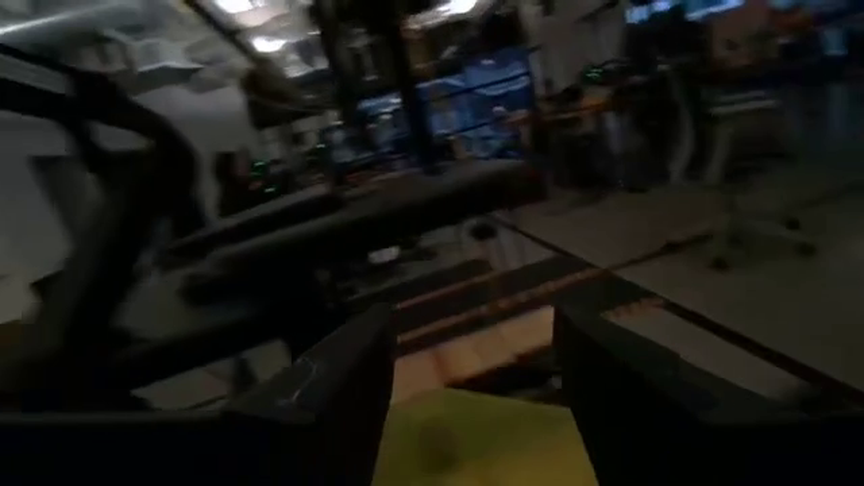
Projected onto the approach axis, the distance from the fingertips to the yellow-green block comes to 0.12 meters.
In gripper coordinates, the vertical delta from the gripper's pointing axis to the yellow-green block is 0.16 meters down.
